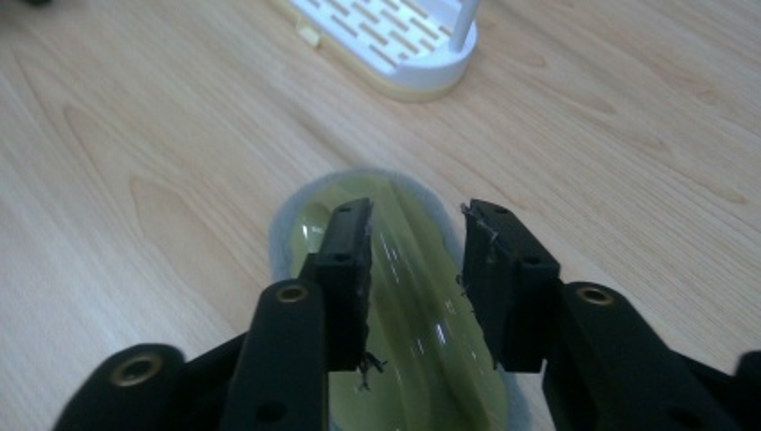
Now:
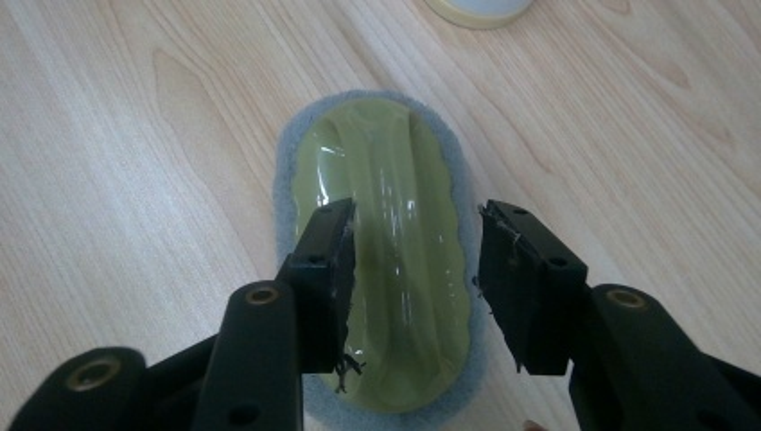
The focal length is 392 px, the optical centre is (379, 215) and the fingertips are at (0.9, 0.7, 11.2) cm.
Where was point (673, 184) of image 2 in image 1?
[635, 194]
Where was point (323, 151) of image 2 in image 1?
[315, 232]
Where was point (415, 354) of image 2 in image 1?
[462, 411]
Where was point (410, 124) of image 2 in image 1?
[393, 190]
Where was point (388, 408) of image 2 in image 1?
out of view
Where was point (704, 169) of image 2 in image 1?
[655, 176]
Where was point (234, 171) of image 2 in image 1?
[227, 275]
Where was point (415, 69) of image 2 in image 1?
[379, 145]
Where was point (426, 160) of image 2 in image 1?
[416, 220]
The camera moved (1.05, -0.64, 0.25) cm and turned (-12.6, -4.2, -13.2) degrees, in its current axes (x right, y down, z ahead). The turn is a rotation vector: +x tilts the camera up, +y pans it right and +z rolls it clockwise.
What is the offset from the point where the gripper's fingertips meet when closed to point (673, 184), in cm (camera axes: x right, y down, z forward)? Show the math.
In image 1: (635, 194)
Lens distortion: small, but the point shifts too little to triangulate reliably
Estimated depth ≈ 19.4 cm
Right of the camera ≈ 14.7 cm
Down from the camera ≈ -1.6 cm
From the fingertips = (right, down, depth) - fingertips = (14.7, -1.6, 19.4) - (0.9, 0.7, 11.2) = (13.8, -2.3, 8.2) cm
Between the fingers? no
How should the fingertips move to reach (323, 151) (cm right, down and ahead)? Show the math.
In image 1: (315, 232)
Lens distortion: small
With the camera's turn undone = (315, 232) rotated by (12.6, 4.2, 13.2) degrees = (351, 134)
Shift in x = 351 - 323 = 28 px
Pixels from centre = 351 - 379 = -28 px
Depth = (focal length × move right - pixels from centre × move ahead) / shift = (392 × 1.05 - (-28) × 0.25) / 28 = (411.6 - (-7)) / 28 = 418.6 / 28 = 15.0 cm
Right of the camera = (x - centre x) × depth / focal length = (323 - 379) × 15.0 / 392 = -2.1 cm
Down from the camera = (y - centre y) × depth / focal length = (151 - 215) × 15.0 / 392 = -2.4 cm
From the fingertips = (right, down, depth) - fingertips = (-2.1, -2.4, 15.0) - (0.9, 0.7, 11.2) = (-3.0, -3.1, 3.8) cm
Between the fingers? no
